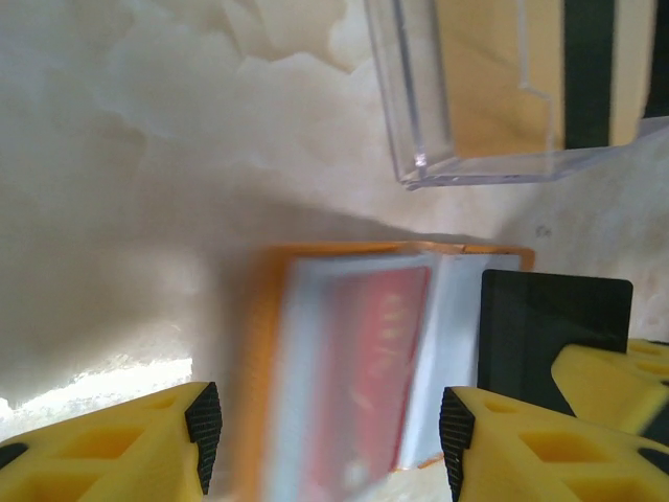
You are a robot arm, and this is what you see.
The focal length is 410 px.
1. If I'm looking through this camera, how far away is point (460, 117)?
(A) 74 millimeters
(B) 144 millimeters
B
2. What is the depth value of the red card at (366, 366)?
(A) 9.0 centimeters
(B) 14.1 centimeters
B
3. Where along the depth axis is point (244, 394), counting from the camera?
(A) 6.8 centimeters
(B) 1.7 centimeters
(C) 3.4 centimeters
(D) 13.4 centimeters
D
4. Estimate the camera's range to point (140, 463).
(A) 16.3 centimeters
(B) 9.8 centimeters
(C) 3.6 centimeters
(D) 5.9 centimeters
D
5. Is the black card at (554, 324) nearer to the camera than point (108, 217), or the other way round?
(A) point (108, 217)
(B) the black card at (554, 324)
A
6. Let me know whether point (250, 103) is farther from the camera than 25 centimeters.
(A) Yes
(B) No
B
